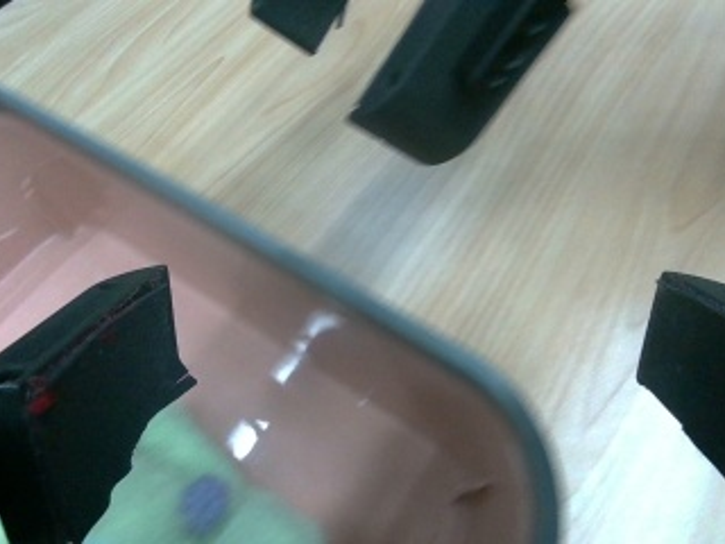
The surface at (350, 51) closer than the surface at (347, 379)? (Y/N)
N.

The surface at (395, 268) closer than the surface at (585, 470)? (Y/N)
N.

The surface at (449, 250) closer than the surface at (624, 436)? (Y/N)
N.

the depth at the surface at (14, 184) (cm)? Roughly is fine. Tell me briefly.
Maybe 23 cm.

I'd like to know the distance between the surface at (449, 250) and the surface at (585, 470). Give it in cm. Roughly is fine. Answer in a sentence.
The distance is about 11 cm.

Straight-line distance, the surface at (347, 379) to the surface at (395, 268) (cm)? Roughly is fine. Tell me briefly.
About 6 cm apart.

